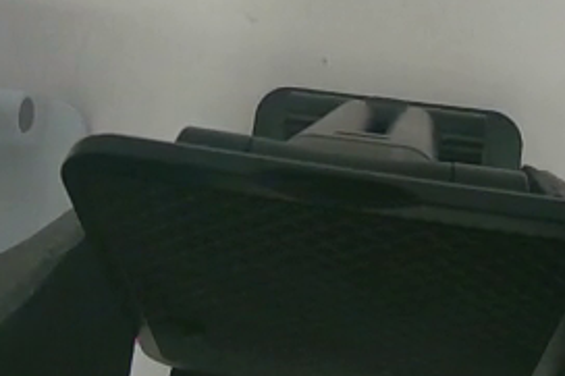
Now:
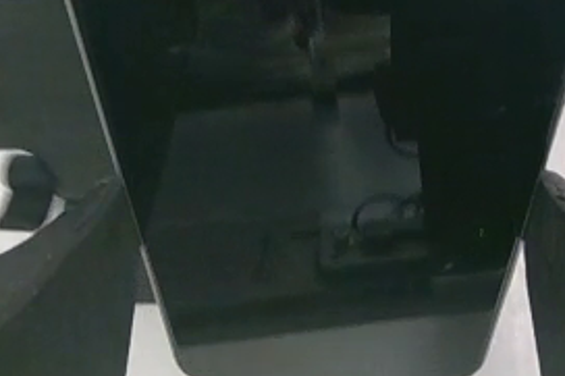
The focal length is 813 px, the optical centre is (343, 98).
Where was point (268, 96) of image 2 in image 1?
out of view
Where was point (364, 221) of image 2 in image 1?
out of view
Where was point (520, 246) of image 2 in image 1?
on the gripper
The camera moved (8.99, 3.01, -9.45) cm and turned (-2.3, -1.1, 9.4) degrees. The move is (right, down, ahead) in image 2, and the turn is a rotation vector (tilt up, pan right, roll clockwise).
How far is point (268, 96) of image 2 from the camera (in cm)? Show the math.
Same point in image 1: out of view, so can't triangulate
Estimated depth ≈ 12.3 cm
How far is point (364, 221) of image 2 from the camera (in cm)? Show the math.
Same point in image 1: out of view, so can't triangulate
Estimated depth ≈ 14.6 cm
